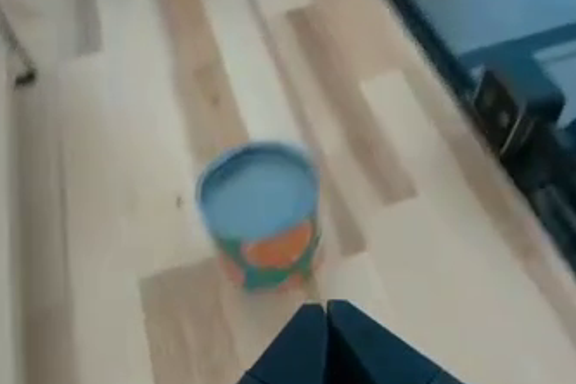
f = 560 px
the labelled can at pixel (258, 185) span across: 6 cm
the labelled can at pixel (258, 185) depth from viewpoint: 30 cm
